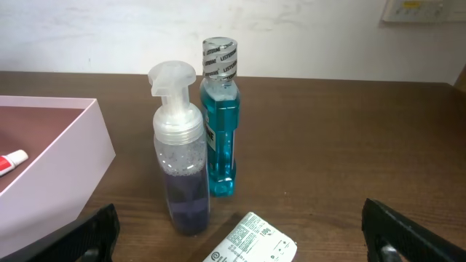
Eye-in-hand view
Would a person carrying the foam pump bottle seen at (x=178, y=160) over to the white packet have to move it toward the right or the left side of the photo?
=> right
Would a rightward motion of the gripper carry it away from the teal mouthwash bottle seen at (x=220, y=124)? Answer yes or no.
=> Yes
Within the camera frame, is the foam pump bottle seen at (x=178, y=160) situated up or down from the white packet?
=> up
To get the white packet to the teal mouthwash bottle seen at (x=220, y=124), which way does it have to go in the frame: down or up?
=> up
